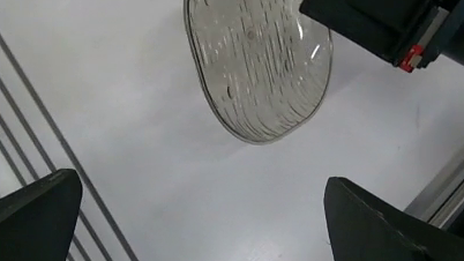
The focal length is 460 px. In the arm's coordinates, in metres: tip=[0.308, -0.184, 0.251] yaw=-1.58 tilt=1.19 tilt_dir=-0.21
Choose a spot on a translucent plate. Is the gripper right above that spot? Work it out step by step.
Translucent plate: at (262, 56)
Going straight down, the gripper lands at: (75, 222)
Offset right in the image ≈ 0.094 m
Offset up in the image ≈ 0.109 m
Image right, in the arm's axes = (cos(yaw), sin(yaw)) = (cos(-1.58), sin(-1.58)) = (-0.009, -1.000)
Image up, in the arm's axes = (-sin(yaw), cos(yaw)) = (1.000, -0.009)
Move = offset right * image right + offset up * image up = 0.094 * (-0.009, -1.000) + 0.109 * (1.000, -0.009) = (0.108, -0.095) m
Target = tip + move = (0.308, -0.184) + (0.108, -0.095) = (0.416, -0.279) m
Length of the move = sqrt(0.108^2 + (-0.095)^2) = 0.144 m
Lined up (within 0.02 m)? 0.144 >= 0.02, so no
